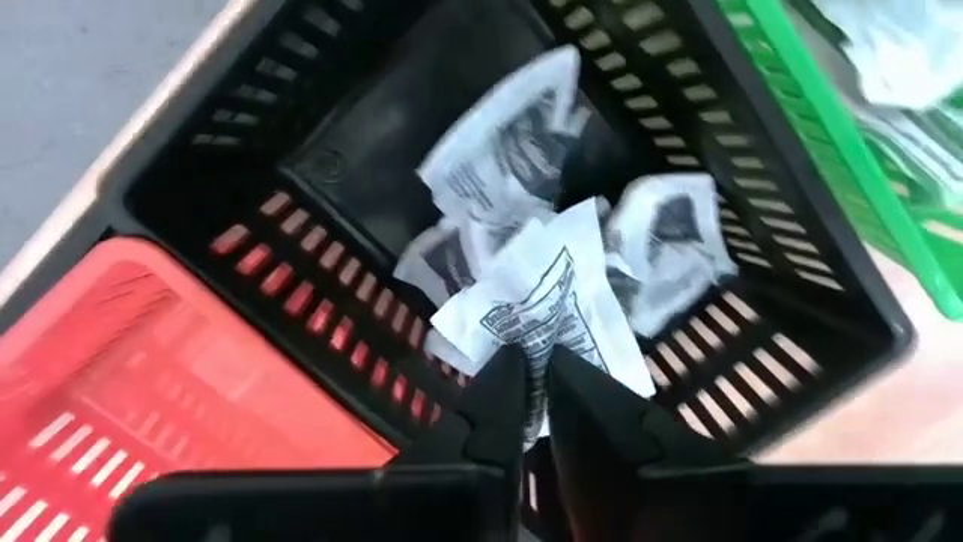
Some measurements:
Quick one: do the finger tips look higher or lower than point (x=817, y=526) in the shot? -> Higher.
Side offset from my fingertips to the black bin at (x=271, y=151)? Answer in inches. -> Left 2.6 in.
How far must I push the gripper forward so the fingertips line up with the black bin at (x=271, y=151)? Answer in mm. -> Approx. 35 mm.
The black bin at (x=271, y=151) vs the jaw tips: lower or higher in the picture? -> Higher.
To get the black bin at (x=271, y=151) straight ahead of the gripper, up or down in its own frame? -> Up.
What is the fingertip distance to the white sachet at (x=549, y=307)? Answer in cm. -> Approx. 1.5 cm.
